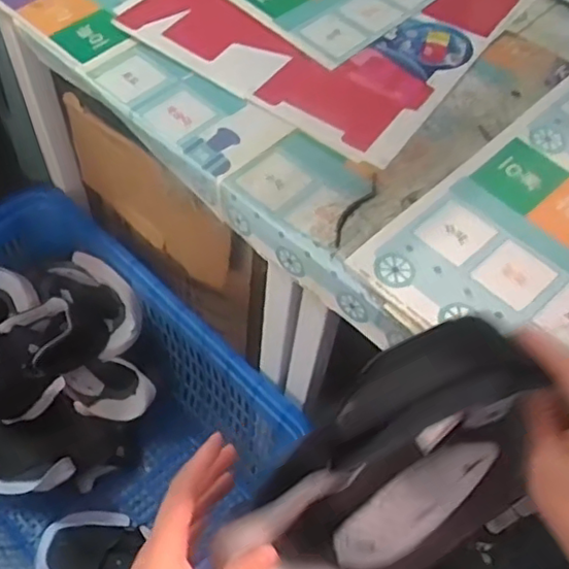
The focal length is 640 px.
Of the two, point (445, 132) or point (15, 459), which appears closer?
point (445, 132)

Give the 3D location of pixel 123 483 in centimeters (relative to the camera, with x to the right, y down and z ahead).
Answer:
(-33.3, 41.1, 127.4)

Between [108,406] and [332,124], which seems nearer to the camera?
[332,124]

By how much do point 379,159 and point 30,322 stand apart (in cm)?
71.9

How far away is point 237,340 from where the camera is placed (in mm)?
1216

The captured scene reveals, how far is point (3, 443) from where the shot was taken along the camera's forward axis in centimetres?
117.0

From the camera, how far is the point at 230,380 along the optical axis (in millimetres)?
1061

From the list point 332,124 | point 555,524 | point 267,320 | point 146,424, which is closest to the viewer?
point 555,524

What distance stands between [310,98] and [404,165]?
145 millimetres

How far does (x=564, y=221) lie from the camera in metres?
0.714

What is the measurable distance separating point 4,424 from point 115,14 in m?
0.762

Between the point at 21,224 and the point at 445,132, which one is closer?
the point at 445,132

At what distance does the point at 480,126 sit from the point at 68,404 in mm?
897

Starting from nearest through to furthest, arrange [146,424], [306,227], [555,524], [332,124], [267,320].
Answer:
[555,524], [306,227], [332,124], [267,320], [146,424]

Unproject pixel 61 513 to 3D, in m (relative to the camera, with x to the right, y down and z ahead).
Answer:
(-0.447, 0.459, 1.224)

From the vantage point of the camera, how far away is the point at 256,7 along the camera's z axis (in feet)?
2.860

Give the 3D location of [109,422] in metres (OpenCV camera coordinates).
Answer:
(-0.353, 0.278, 1.256)

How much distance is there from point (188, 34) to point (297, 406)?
1.785ft

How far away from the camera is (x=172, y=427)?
132.1 centimetres

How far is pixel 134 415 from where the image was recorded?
1.235 metres

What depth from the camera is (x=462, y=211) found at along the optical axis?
0.705m

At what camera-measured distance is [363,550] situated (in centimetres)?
50.4

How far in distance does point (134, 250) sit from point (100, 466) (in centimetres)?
43.9
